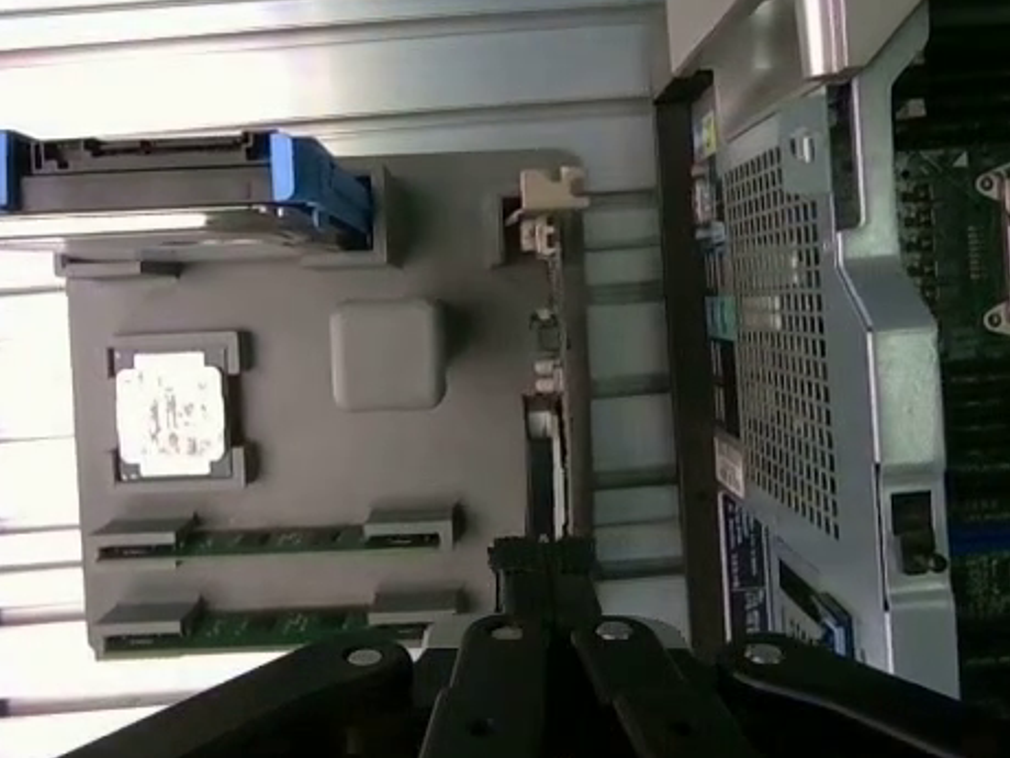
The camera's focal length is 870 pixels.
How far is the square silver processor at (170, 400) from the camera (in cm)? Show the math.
True size ≈ 4.9 cm
Edges: (169, 354), (174, 475)
Size in the image = √((174 - 169)² + (475 - 354)²) = 121 px
Distance from the camera = focal length · true size / size in the image = 870 · 4.9 / 121 = 35.2 cm
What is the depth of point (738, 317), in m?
0.31
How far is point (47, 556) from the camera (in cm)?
37.1
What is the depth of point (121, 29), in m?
0.37
